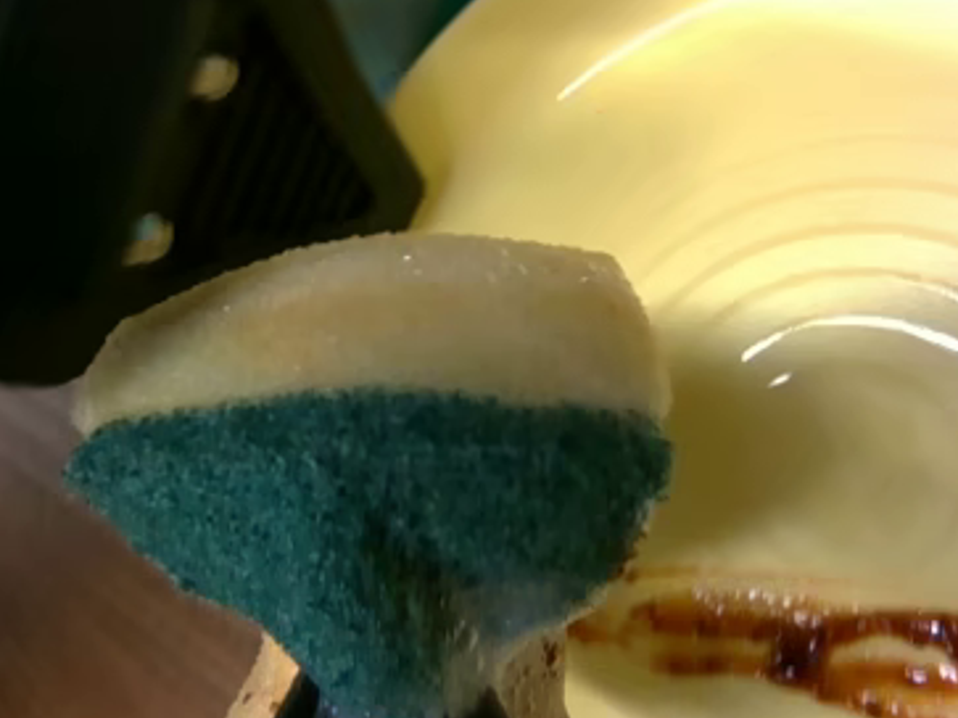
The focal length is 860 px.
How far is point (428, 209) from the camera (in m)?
0.165
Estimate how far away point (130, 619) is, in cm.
24.1
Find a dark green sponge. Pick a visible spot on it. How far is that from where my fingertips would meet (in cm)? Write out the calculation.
Where the fingertips would meet: pixel (386, 688), depth ≈ 9.5 cm
Dark green sponge: pixel (405, 521), depth ≈ 6.9 cm
Ahead = object depth - fingertip depth = 6.9 - 9.5 = -2.6 cm
Right of the fingertips ≈ 0.2 cm
Down from the fingertips ≈ -2.3 cm
Straight-line distance = √(ahead² + right² + down²) = √((-2.6)² + 0.2² + (-2.3)²) = 3.5 cm
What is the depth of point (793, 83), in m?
0.142
